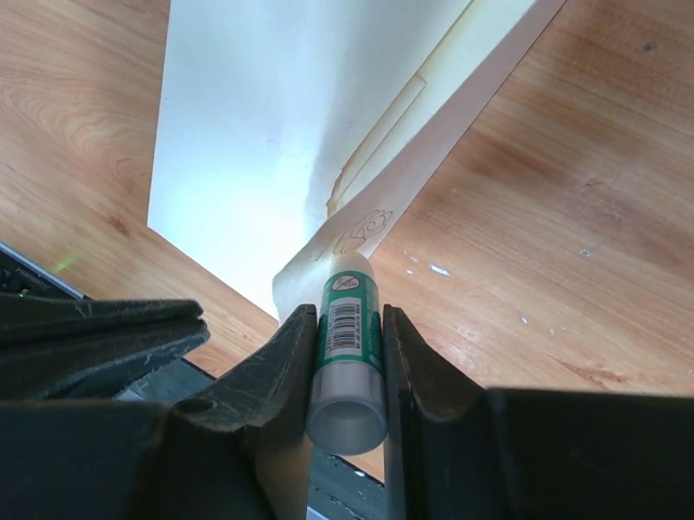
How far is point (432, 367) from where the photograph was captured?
0.090 metres

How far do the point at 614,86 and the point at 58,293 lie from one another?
41.0 centimetres

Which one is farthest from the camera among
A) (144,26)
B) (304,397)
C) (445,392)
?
(144,26)

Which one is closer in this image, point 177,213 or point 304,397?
point 304,397

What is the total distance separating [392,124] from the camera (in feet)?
0.509

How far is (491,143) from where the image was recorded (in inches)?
5.66

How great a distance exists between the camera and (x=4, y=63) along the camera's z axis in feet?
0.757

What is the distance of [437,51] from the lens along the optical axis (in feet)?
0.439

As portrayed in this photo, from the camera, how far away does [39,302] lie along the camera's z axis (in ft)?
0.370

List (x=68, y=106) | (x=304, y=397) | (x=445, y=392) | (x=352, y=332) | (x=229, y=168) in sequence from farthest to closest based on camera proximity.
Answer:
1. (x=68, y=106)
2. (x=229, y=168)
3. (x=352, y=332)
4. (x=304, y=397)
5. (x=445, y=392)

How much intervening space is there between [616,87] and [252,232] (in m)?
0.160

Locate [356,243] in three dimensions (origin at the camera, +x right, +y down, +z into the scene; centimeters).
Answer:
(0.4, -0.7, 18.6)

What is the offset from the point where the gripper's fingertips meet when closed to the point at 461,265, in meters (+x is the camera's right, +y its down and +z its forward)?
(0.050, -0.015, 0.031)

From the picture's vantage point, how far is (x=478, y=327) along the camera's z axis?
7.75 inches

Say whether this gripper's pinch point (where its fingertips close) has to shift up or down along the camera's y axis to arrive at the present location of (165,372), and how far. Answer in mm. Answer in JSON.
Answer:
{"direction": "down", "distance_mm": 74}

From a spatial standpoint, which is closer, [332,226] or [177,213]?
[332,226]

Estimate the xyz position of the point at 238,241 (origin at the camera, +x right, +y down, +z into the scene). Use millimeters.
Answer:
(-55, -10, 235)

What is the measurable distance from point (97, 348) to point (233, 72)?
109 mm

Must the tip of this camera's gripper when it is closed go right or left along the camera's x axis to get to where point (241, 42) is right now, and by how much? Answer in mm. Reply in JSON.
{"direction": "left", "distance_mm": 31}

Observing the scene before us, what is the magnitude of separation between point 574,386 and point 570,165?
0.102 m

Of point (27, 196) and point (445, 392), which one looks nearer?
point (445, 392)

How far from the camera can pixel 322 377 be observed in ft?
0.376

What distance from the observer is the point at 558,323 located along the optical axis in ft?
0.577

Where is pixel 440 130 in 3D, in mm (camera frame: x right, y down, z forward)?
(30, -41, 148)

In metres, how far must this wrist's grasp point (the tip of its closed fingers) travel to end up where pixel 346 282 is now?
0.012

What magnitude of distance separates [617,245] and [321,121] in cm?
10.7

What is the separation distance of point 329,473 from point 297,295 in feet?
0.689
